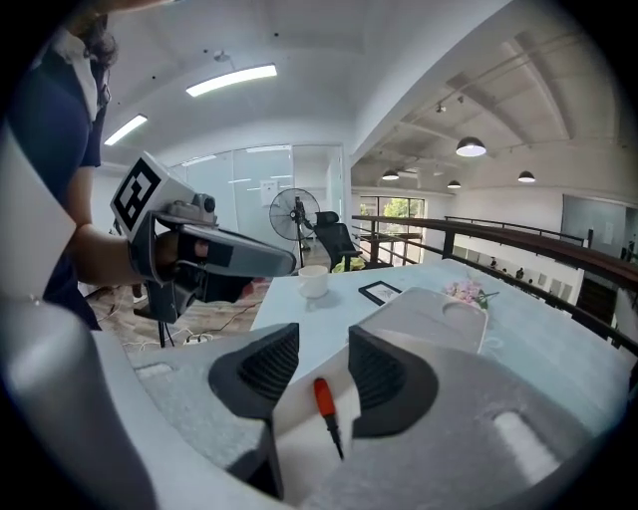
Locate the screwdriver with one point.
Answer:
(324, 399)

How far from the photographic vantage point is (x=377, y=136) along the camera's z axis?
185.3 centimetres

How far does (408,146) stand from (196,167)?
251.38 inches

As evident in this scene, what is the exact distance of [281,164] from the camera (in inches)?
103.85

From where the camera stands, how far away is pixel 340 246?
1806 mm

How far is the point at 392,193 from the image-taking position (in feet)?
17.386

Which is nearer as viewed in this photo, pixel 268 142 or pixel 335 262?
pixel 335 262

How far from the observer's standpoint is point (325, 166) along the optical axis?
2.988 metres

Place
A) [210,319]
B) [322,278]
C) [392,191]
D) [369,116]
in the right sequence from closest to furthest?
[322,278] < [210,319] < [369,116] < [392,191]

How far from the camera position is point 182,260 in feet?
0.349

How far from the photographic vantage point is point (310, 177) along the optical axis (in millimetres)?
3029

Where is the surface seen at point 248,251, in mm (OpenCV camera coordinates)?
(-63, 1, 124)

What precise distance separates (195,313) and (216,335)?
56.9cm

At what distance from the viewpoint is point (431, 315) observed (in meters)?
0.252

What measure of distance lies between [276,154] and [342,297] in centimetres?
304.8

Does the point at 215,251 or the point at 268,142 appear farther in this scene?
the point at 268,142

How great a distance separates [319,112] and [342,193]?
5.745 ft

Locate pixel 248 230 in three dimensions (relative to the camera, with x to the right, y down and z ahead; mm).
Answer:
(-1475, -414, 2872)
